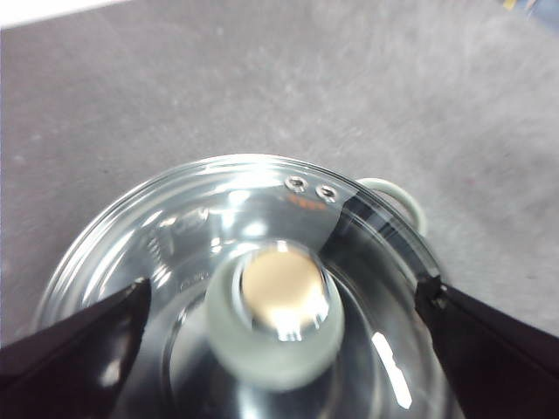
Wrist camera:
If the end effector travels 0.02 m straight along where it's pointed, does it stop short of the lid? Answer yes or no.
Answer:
yes
